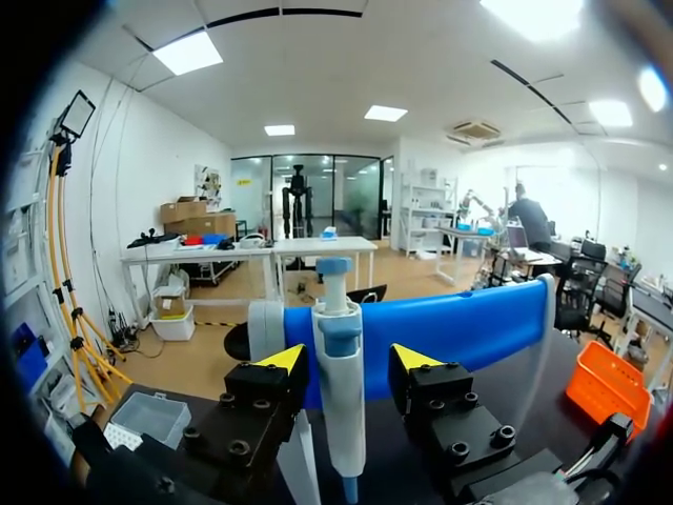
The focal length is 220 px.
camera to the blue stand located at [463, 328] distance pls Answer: The camera is 0.146 metres from the blue stand located at [463, 328].
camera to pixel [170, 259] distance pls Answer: The camera is 1.331 metres from pixel [170, 259].
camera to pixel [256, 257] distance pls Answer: The camera is 1.510 metres from pixel [256, 257].
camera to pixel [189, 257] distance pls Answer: The camera is 1.328 metres from pixel [189, 257].
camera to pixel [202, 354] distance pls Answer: The camera is 1.375 metres from pixel [202, 354].
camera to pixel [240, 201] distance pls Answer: The camera is 5.132 metres from pixel [240, 201].
